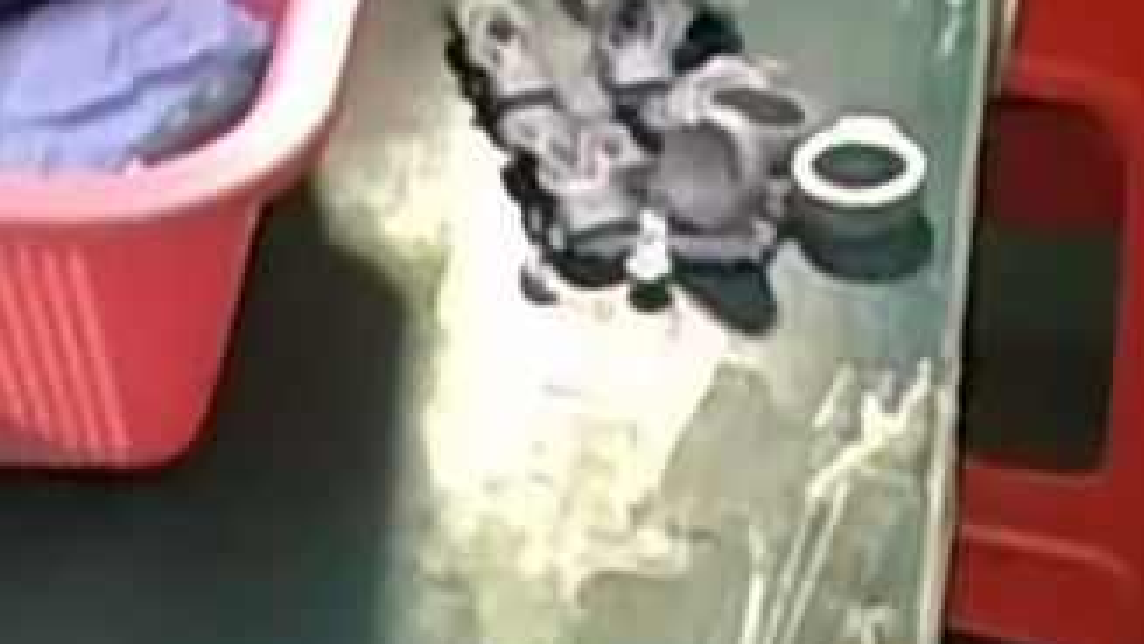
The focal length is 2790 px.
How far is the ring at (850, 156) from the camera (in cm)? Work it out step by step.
Endpoints: (789, 162), (927, 162)
Physical size ≈ 2.8 cm
Apparent size = 927 - 789 = 138 px
Distance from the camera = focal length · physical size / apparent size = 2790 · 2.8 / 138 = 56.6 cm
